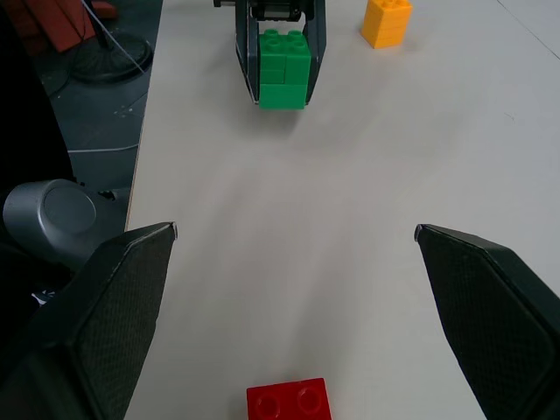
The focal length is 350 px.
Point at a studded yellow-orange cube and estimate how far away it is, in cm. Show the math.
Pixel: (386, 21)
Edges: (365, 18), (406, 27)
Size in pixels = √((406 − 365)² + (27 − 18)²) = 42 px
Physical size ≈ 3.9 cm
Distance from the camera = focal length × physical size / size in pixels = 350 × 3.9 / 42 = 32.5 cm
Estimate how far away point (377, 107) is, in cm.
27.5
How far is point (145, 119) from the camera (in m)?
0.275
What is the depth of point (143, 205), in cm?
22.4
